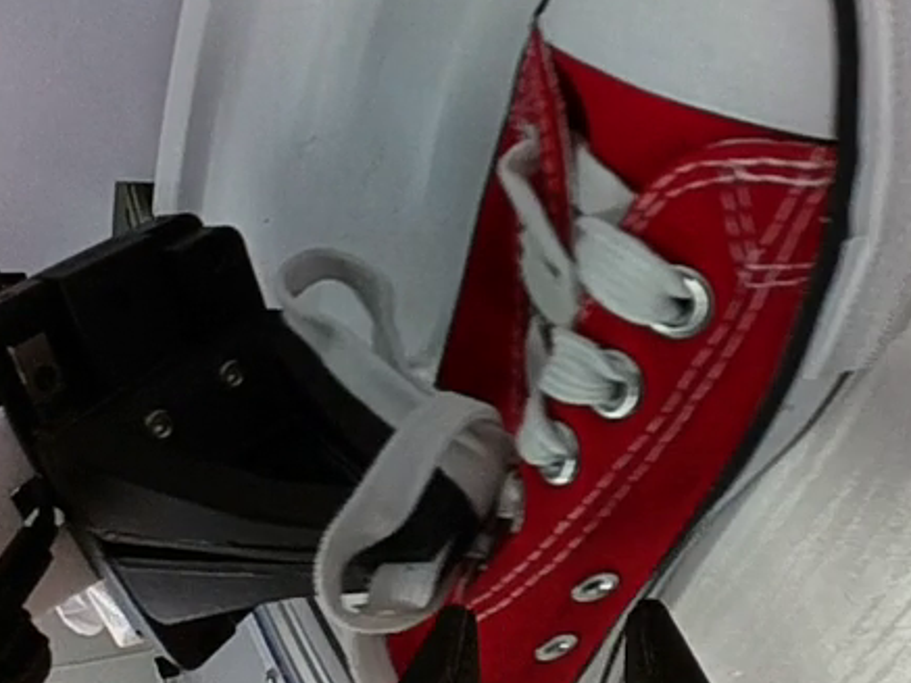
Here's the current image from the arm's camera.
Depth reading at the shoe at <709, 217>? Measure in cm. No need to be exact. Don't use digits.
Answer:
Nine centimetres.
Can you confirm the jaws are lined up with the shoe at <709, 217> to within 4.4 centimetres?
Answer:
No.
